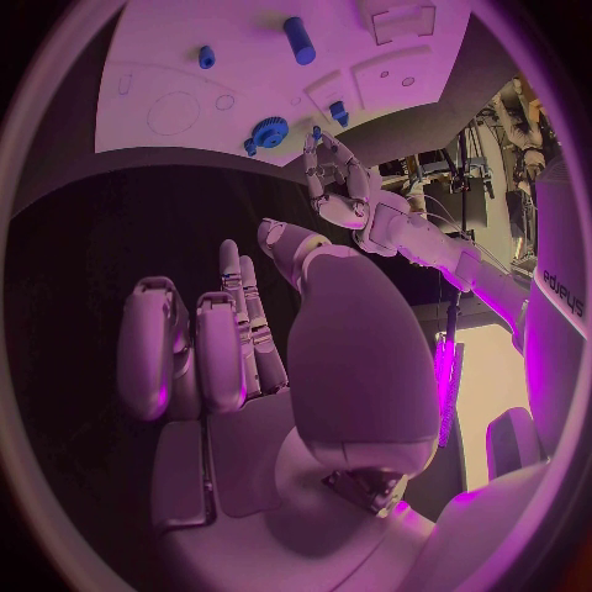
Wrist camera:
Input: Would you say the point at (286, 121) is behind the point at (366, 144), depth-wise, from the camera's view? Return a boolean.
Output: False
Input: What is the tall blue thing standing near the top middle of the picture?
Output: It is a blue cylinder.
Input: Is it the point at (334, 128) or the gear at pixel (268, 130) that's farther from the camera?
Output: The point at (334, 128).
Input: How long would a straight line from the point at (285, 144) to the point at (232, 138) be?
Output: 0.12 metres.
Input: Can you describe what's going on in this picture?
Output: A wide, round camera view shows a large robotic hand close up, with another robotic hand and arm reaching toward a pale board. Several blue parts sit on the board, which is marked with outlined shapes. The robot is lit with a purple glow, and cluttered equipment is visible in the background on the right.
